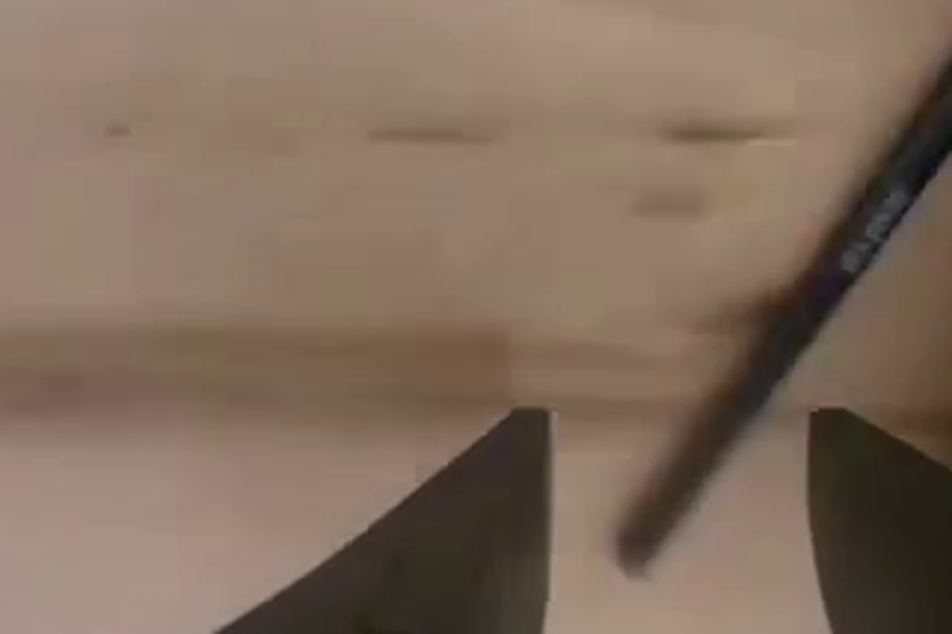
Q: Sideways, where's the slim dark makeup brush at (917, 188) compared to the fingertips?
A: right 3.1 centimetres
Q: How far up or down in the gripper frame must the TCP shift to be aligned with the slim dark makeup brush at (917, 188)?
A: up 2.4 centimetres
Q: How far forward is the slim dark makeup brush at (917, 188), measured from the fingertips along where the gripper points?
A: 2.4 centimetres
